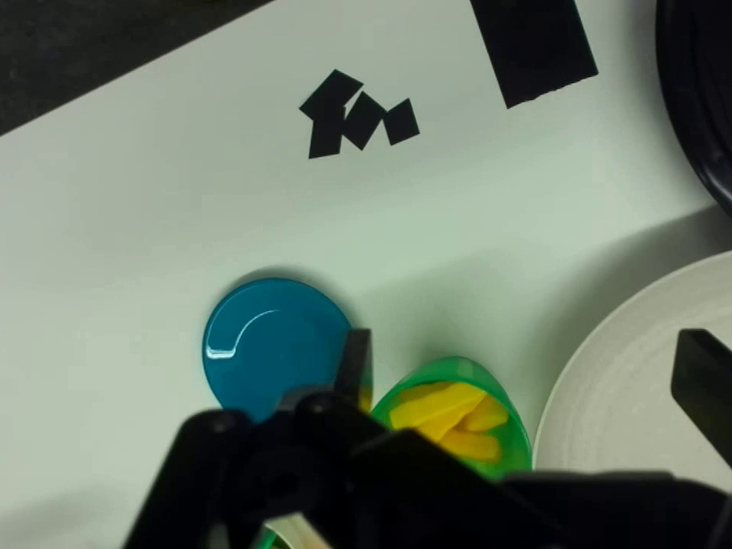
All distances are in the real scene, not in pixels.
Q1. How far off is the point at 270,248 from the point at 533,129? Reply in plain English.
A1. A string stretched from the point at 533,129 to the point at 270,248 would measure 16.5 cm.

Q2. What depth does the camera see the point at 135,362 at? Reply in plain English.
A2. In camera coordinates, the point at 135,362 has a depth of 36.9 cm.

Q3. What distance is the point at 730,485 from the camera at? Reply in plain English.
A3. The camera sees the point at 730,485 at a depth of 28.7 cm.

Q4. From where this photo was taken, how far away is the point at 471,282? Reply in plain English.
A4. Along the camera's viewing axis, the point at 471,282 is 31.2 cm out.

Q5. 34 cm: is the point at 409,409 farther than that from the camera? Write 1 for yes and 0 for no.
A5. 0

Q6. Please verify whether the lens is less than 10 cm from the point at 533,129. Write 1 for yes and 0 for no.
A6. 0

